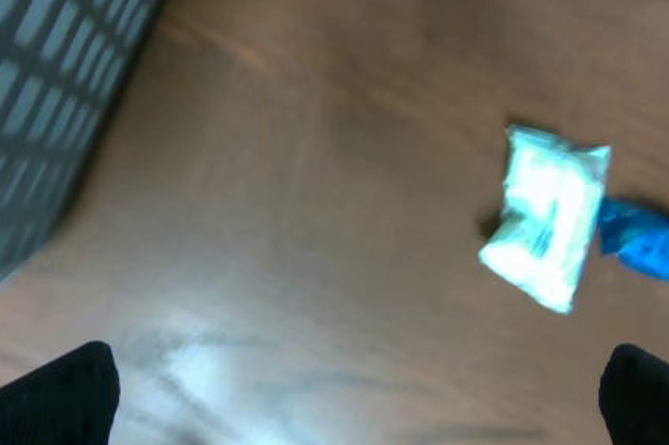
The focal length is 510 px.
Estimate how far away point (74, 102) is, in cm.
27.9
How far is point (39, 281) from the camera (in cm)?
34.6
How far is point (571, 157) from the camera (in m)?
0.369
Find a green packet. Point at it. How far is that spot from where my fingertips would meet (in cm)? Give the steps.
Where the fingertips would meet: pixel (351, 372), depth ≈ 9.5 cm
Green packet: pixel (535, 248), depth ≈ 35.1 cm
Forward = object depth − fingertip depth = 35.1 − 9.5 = 25.6 cm
Right of the fingertips ≈ 12.4 cm
Down from the fingertips ≈ 0.5 cm
Distance = √(forward² + right² + down²) = √(25.6² + 12.4² + 0.5²) = 28.4 cm
